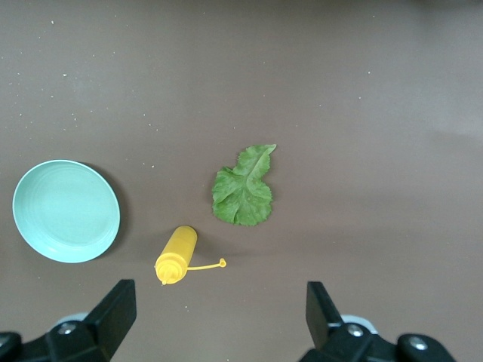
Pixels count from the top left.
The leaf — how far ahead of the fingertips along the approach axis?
roughly 15 inches

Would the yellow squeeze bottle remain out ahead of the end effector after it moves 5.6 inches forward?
yep

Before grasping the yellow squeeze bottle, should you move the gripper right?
nope

